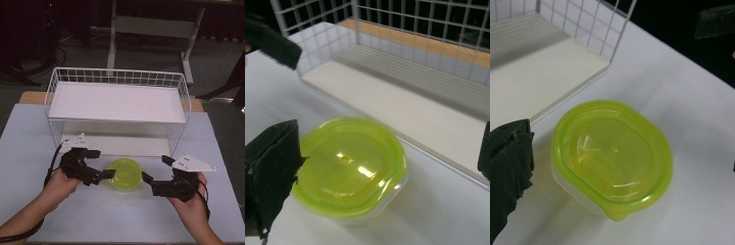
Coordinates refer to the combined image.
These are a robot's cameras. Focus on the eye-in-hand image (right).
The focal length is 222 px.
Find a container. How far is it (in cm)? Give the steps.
Location: (611, 155)
Edge pixels: (562, 118), (658, 198)
Size in pixels = √((658 - 562)² + (198 - 118)²) = 125 px
Physical size ≈ 9.9 cm
Distance = focal length · physical size / size in pixels = 222 · 9.9 / 125 = 17.6 cm
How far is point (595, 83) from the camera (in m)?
0.324
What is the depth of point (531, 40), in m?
0.311
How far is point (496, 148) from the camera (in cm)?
6.9
